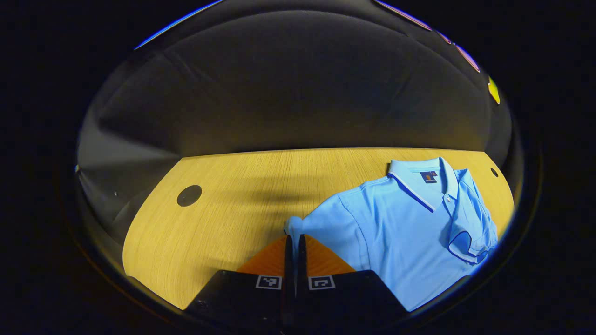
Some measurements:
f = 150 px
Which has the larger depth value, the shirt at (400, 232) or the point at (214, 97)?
The point at (214, 97).
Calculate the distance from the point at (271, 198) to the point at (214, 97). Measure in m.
Approximately 0.19 metres.
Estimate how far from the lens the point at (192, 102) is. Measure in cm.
Approximately 16 centimetres.
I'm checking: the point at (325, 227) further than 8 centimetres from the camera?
Yes.
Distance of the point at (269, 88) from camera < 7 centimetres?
No.
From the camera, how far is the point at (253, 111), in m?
Approximately 0.20 metres.
